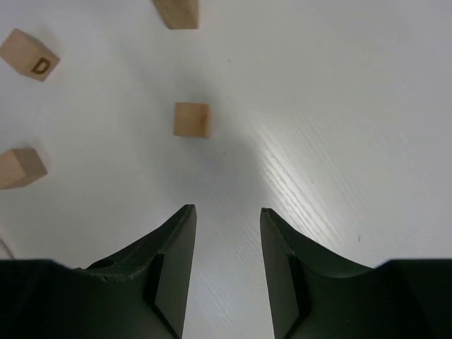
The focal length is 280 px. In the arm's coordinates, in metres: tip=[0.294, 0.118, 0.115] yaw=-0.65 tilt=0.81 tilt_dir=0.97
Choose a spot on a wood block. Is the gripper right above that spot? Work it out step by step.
Wood block: pixel (22, 167)
Going straight down, the gripper lands at: (233, 188)
Gap right in the picture: about -0.200 m
Gap up in the picture: about 0.022 m
Picture right, in the arm's axes = (cos(yaw), sin(yaw)) = (cos(-0.65), sin(-0.65)) = (0.796, -0.605)
Picture up, in the arm's axes = (-sin(yaw), cos(yaw)) = (0.605, 0.796)
Move = gap right * picture right + gap up * picture up = -0.200 * (0.796, -0.605) + 0.022 * (0.605, 0.796) = (-0.146, 0.139) m
Target = tip + move = (0.294, 0.118) + (-0.146, 0.139) = (0.148, 0.257) m
Distance to move = sqrt((-0.146)^2 + 0.139^2) = 0.202 m
Lined up (within 0.02 m)? 0.202 >= 0.02, so no
